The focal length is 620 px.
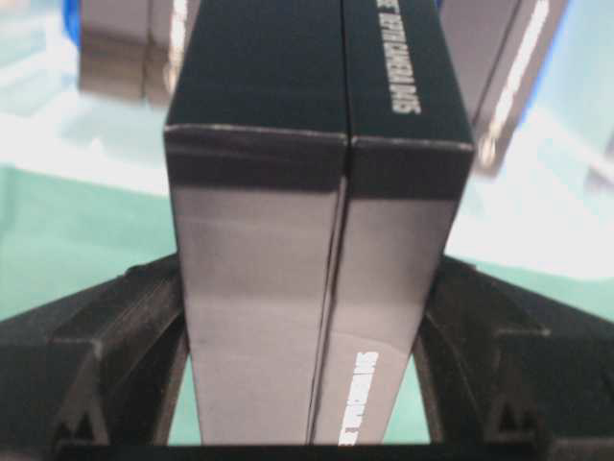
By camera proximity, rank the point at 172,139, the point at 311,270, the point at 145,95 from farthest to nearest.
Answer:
the point at 145,95, the point at 311,270, the point at 172,139

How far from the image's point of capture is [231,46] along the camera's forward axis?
4.16 inches

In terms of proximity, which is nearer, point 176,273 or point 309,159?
point 309,159

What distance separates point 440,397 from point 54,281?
15.68 inches

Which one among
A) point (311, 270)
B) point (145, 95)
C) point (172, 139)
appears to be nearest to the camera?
point (172, 139)

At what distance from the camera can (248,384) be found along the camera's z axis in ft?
0.464

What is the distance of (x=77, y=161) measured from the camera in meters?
0.278

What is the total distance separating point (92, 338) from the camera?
0.093m

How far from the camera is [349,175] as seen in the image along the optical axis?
0.317 feet

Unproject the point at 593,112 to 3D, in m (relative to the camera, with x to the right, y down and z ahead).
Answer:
(0.144, -0.063, 0.309)

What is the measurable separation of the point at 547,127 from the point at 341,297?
0.853 ft

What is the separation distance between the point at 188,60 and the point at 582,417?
0.255ft

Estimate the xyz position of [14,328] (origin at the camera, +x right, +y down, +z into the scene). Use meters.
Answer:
(-0.044, 0.014, 0.096)

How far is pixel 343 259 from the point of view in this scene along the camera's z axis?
0.110m

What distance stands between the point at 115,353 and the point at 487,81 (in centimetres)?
22.4

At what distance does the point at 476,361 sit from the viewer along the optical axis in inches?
4.08

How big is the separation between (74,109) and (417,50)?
0.237 meters

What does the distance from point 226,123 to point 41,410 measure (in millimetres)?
46

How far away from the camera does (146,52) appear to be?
278 mm

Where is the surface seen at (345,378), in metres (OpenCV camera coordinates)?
(0.010, 0.031, 0.140)

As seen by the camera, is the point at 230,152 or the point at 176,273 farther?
the point at 176,273

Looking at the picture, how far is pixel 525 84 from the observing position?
0.900 ft
